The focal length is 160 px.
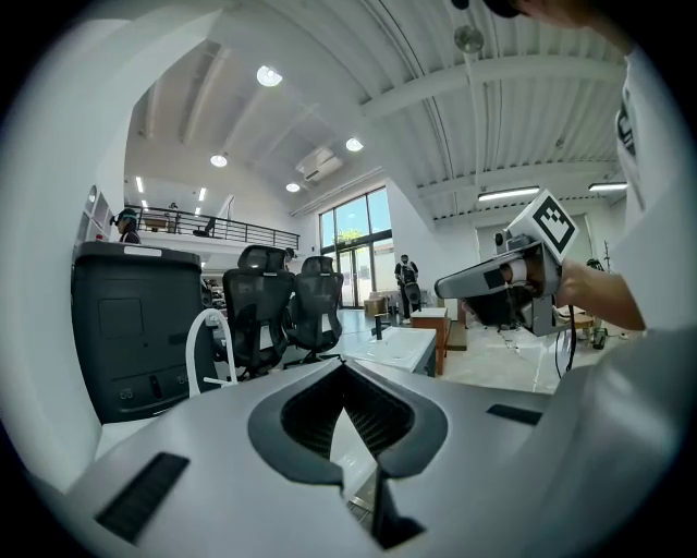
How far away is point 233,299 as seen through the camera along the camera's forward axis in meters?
0.838

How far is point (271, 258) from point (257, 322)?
41.7 centimetres

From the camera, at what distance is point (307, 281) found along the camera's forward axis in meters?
1.317

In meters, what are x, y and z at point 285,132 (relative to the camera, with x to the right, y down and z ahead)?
(-1.717, -4.261, 3.666)

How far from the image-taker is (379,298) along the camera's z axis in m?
4.810

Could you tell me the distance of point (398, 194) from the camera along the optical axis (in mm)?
4681

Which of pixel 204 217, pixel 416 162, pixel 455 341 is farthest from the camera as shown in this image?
pixel 204 217

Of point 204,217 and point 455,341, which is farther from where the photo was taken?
point 204,217

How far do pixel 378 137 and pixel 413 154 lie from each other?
0.743 m

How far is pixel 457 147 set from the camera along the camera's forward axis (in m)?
1.550

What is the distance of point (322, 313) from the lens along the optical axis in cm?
139.8

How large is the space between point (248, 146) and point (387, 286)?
6.377 meters

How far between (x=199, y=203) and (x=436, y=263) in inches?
300.63

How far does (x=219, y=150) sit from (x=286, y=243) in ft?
13.830

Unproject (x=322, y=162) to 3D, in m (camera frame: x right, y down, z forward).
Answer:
(-0.715, -3.743, 4.616)

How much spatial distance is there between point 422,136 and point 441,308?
7.339ft

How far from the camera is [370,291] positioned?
18.571 feet

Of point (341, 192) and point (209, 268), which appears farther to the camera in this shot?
point (341, 192)

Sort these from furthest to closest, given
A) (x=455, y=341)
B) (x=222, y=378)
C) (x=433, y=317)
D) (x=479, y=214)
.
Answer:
(x=479, y=214) > (x=455, y=341) > (x=433, y=317) > (x=222, y=378)

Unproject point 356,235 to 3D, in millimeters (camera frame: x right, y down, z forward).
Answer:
(425, -1608, 5970)

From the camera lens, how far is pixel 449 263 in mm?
4004

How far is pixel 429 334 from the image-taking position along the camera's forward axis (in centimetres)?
111.7
